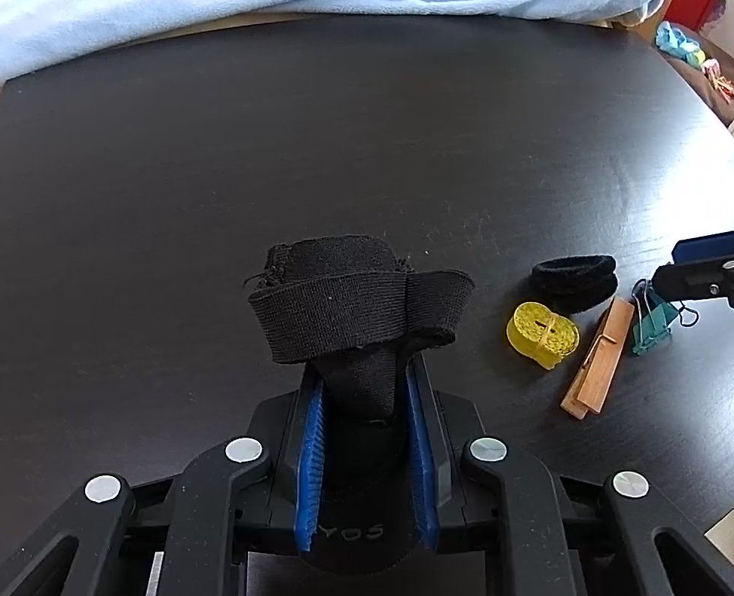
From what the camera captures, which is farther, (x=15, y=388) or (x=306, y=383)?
(x=15, y=388)

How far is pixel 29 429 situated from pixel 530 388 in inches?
8.24

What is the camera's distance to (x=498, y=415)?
176 mm

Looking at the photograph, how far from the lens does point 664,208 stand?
24.4cm

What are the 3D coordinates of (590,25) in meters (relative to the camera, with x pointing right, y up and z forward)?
(0.221, 0.259, 0.356)

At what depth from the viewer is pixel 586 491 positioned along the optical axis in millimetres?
76

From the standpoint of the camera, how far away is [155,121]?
0.771 feet

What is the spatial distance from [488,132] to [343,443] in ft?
0.708

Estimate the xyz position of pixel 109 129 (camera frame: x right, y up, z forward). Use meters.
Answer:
(-0.152, 0.095, 0.229)

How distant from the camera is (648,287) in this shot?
0.648ft

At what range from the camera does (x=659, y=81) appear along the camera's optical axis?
1.058 feet

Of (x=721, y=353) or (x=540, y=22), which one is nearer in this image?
(x=721, y=353)

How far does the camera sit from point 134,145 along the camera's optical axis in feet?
0.738

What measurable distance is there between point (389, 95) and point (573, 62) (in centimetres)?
17.5

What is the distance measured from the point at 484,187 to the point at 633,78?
226 millimetres

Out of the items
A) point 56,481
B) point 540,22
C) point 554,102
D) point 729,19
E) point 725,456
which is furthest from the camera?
point 729,19

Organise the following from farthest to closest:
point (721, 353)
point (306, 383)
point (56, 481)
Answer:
point (721, 353), point (56, 481), point (306, 383)

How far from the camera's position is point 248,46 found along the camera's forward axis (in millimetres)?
278

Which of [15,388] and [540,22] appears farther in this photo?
[540,22]

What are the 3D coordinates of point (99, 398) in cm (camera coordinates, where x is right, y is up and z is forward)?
(-10.6, -4.3, 16.1)

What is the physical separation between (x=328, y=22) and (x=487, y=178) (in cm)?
18.2

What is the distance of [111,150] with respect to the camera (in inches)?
8.72

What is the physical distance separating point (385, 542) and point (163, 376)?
11.3 centimetres
